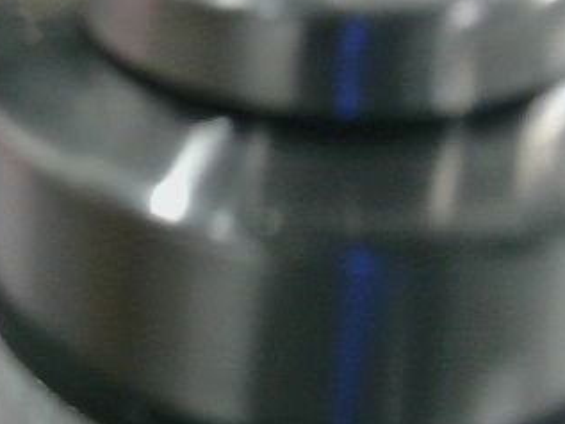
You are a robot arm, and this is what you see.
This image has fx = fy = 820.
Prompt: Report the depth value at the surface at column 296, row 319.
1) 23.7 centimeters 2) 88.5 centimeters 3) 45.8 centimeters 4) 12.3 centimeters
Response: 1

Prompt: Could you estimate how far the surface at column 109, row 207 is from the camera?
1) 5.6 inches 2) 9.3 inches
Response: 2

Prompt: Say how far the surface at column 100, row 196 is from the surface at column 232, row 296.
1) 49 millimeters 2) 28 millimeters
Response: 1

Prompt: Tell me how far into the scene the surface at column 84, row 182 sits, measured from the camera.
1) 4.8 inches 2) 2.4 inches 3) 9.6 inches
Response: 3

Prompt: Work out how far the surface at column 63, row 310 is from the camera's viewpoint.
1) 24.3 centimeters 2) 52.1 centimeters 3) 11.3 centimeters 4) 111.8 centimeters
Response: 1

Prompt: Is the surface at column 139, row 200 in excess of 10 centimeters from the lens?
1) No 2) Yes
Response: 2

